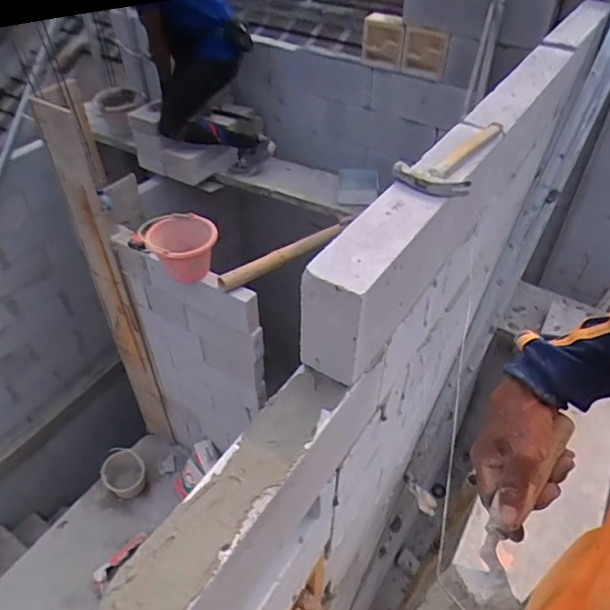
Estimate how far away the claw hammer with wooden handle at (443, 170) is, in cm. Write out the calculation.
Edge pixels: (393, 177), (503, 131)
True size: about 21.7 cm
Apparent size = sqrt((503 - 393)^2 + (177 - 131)^2) = 119 px
Focal length: about 520 px
Depth = focal length * true size / apparent size = 520 * 21.7 / 119 = 94.8 cm
